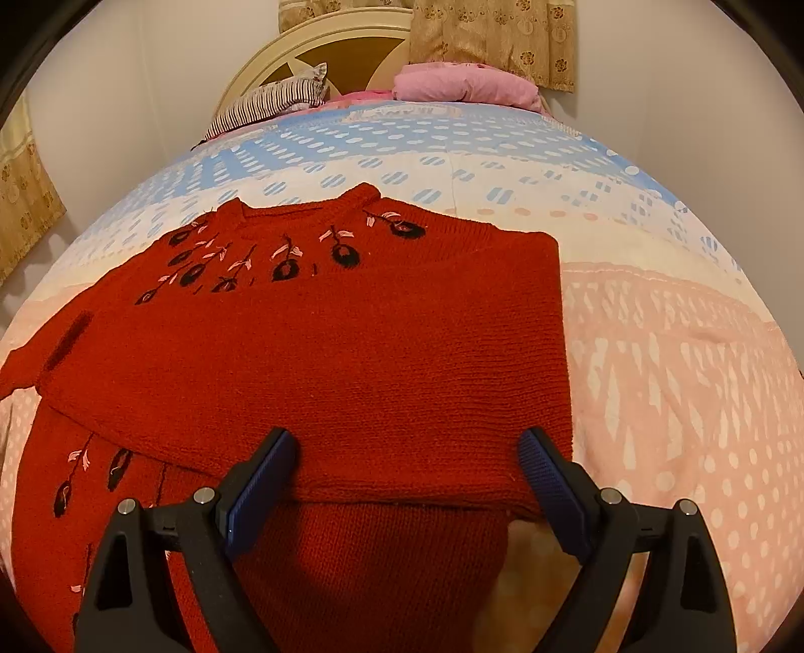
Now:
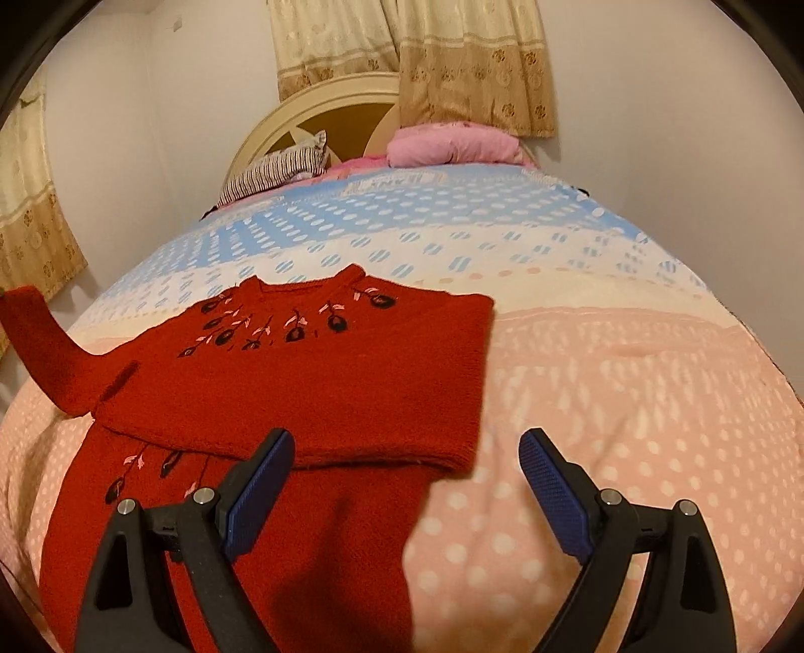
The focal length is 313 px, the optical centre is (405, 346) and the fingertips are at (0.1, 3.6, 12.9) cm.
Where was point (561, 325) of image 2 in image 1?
[634, 289]
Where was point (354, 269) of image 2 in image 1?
[365, 189]
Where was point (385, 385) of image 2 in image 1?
[420, 355]
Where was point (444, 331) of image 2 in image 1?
[498, 277]
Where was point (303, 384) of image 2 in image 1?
[297, 344]
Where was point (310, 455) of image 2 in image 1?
[308, 465]
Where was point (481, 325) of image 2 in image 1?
[549, 274]
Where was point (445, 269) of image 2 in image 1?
[483, 199]
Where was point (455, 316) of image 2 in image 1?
[510, 257]
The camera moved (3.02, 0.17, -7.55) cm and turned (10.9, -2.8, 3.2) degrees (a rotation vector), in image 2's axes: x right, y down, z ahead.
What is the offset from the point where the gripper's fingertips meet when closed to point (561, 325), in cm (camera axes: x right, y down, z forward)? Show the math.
In image 1: (634, 289)
Lens distortion: too large to triangulate
Estimated depth: about 24.1 cm
Right of the camera: about 13.3 cm
Down from the camera: about -1.8 cm
Offset = (right, down, depth) - fingertips = (13.3, -1.8, 24.1) - (0.1, 3.6, 12.9) = (13.2, -5.4, 11.2) cm
Between the fingers? no
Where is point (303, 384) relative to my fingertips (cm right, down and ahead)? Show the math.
In image 1: (297, 344)
Lens distortion: small
Corrected for the turn = (297, 344) rotated by (-10.9, 2.8, -3.2) degrees = (314, 409)
Shift in y = 409 - 384 = 25 px
Pixels from centre = 409 - 346 = 63 px
Depth = (focal length * move down - pixels from centre * move ahead) / shift = (313 * 0.17 - 63 * (-7.55)) / 25 = (53.21 - (-475.65)) / 25 = 528.86 / 25 = 21.2 cm
Right of the camera: about -7.2 cm
Down from the camera: about 2.7 cm
Offset = (right, down, depth) - fingertips = (-7.2, 2.7, 21.2) - (0.1, 3.6, 12.9) = (-7.3, -0.9, 8.3) cm
Between the fingers? no
